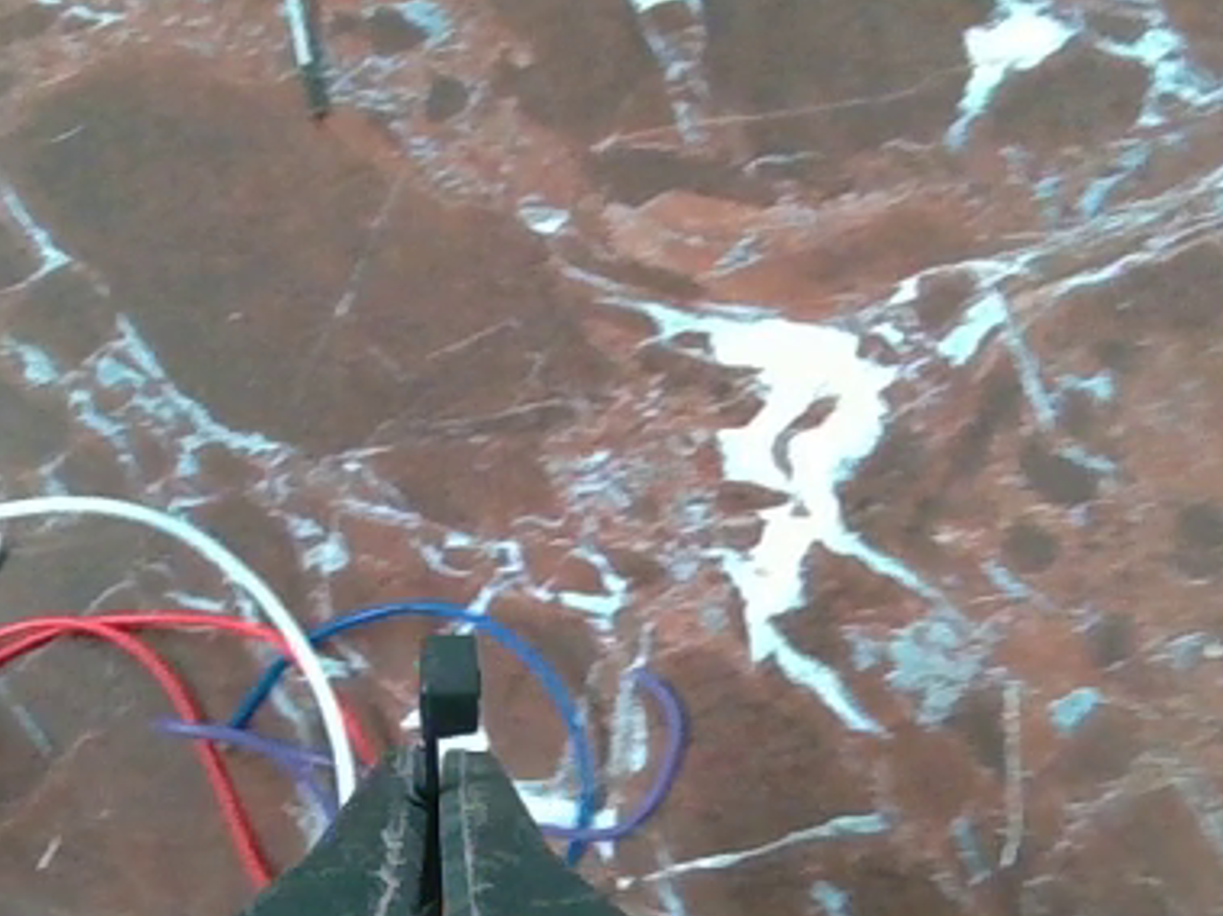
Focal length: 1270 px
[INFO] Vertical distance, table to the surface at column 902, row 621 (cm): 0.0
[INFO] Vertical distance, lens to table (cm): 20.6
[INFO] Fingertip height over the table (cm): 6.6
